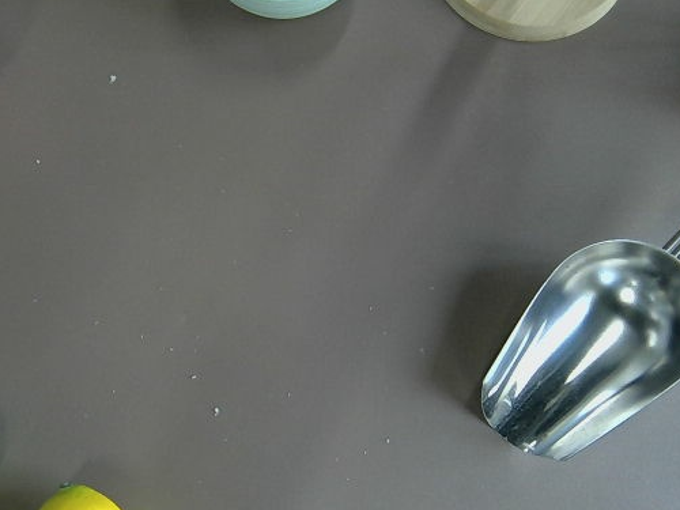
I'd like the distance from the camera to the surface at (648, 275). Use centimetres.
approximately 40.2 centimeters
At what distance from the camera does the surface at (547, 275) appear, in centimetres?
approximately 43.6 centimeters
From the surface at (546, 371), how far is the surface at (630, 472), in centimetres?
approximately 8.6 centimeters
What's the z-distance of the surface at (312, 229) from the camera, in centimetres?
approximately 43.9 centimeters
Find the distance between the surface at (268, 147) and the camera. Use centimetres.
approximately 45.3 centimeters
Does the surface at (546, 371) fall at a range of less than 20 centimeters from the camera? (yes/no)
no
